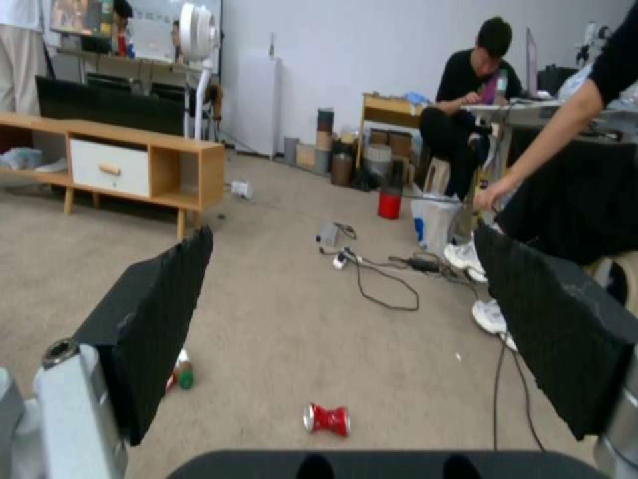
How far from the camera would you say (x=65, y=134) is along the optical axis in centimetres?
174.0

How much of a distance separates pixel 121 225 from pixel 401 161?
10.420ft

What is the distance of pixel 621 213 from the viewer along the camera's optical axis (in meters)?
0.93

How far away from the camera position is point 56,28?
288.8cm

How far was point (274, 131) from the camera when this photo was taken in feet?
14.63

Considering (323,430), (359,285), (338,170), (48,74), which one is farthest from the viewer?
(338,170)

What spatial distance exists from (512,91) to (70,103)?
273.7 centimetres

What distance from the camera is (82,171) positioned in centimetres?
177.1

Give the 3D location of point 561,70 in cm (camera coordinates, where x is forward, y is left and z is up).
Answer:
(373.0, -280.8, 147.6)

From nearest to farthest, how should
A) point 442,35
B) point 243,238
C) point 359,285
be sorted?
point 359,285, point 243,238, point 442,35

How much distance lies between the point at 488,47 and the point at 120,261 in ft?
7.29

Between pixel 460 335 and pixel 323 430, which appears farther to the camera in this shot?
pixel 460 335

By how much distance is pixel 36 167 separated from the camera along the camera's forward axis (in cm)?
184.4

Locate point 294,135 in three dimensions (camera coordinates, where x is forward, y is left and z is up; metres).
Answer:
(4.670, 0.358, 1.131)

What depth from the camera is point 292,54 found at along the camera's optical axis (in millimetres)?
4461

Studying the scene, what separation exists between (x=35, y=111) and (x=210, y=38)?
4.576 ft

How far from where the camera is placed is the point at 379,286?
63.27 inches

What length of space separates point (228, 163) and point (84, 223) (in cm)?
208.1

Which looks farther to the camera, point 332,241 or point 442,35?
point 442,35

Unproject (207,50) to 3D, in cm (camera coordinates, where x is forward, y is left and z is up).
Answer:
(218.4, 75.7, 95.9)

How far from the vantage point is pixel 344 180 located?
3.55m

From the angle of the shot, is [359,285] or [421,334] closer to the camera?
[421,334]

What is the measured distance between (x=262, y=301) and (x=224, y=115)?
3865 millimetres
